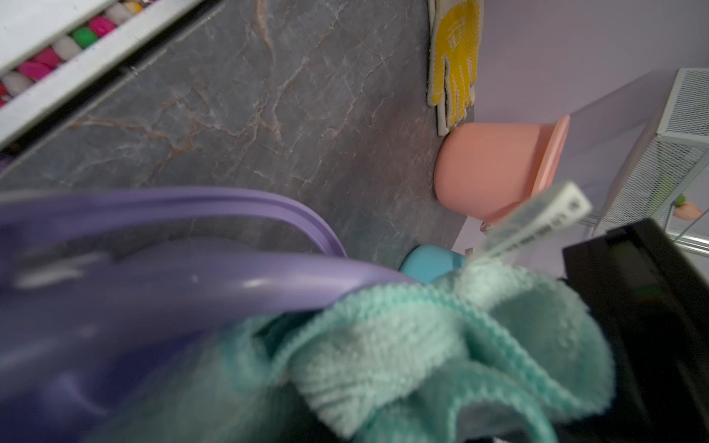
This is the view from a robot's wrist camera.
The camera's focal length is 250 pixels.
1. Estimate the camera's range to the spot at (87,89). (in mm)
About 129 mm.
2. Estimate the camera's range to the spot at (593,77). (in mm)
About 454 mm.
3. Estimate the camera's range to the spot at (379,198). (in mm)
About 361 mm.
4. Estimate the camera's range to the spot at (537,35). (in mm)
About 469 mm.
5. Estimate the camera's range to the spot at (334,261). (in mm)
About 69 mm.
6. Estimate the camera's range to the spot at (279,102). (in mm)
About 209 mm.
